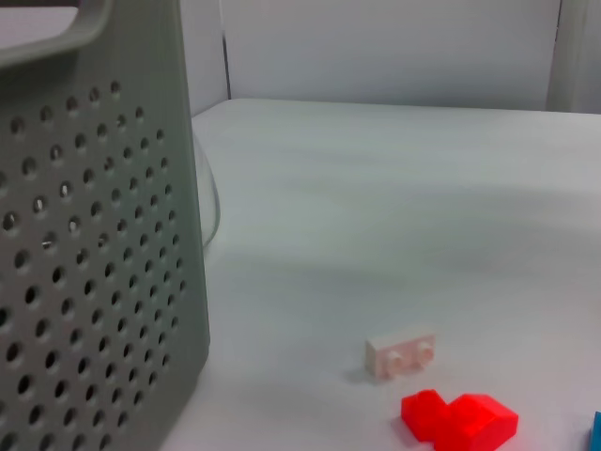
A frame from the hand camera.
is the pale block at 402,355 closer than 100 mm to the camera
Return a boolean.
false
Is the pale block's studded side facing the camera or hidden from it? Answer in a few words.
Facing the camera.
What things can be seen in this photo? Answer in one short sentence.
A grey basket with holes, a pale studded block, bright red pieces and the edge of something blue are on a white surface.
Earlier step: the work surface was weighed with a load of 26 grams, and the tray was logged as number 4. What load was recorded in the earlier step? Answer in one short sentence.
The recorded load was 26 grams.
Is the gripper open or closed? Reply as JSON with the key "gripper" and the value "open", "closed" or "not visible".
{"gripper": "not visible"}
